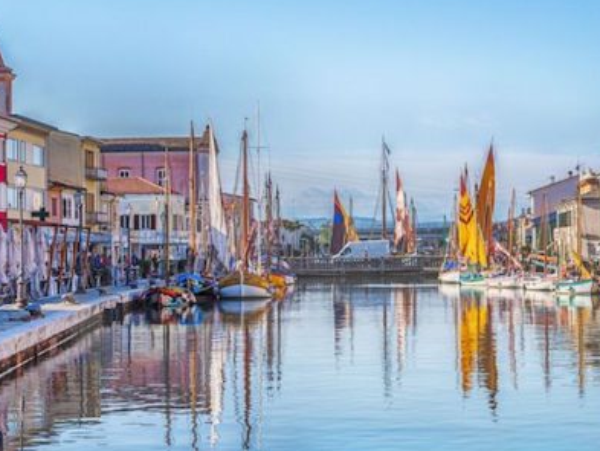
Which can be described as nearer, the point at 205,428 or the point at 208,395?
the point at 205,428

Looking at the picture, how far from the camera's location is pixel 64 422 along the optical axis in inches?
1186

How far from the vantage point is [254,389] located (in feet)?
123

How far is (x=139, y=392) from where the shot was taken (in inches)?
1433

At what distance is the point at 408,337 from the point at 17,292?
16812 millimetres

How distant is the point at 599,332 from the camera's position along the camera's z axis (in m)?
58.8

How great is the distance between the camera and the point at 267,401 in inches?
1362

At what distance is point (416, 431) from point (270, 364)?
1644cm

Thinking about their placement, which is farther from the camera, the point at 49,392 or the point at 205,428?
the point at 49,392

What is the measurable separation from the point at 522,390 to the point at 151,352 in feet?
51.6

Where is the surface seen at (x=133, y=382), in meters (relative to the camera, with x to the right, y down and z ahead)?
(-3.74, 3.55, 38.65)

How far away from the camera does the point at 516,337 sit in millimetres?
56663

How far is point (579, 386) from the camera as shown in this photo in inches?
1474

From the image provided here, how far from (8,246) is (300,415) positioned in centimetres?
3525

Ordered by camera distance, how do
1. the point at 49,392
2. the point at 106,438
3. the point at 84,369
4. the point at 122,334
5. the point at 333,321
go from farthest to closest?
the point at 333,321 > the point at 122,334 > the point at 84,369 > the point at 49,392 > the point at 106,438

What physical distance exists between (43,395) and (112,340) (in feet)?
64.2

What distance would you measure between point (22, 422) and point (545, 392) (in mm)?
11655

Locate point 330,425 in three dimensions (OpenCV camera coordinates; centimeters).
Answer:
(54, 353, 3001)

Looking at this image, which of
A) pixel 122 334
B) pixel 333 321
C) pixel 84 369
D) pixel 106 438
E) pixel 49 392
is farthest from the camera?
pixel 333 321

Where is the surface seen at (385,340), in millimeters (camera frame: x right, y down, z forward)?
(2836, 3797, 56329)

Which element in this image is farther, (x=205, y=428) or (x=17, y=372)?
(x=17, y=372)

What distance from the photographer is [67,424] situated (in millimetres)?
29903

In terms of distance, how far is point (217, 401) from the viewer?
34.5m
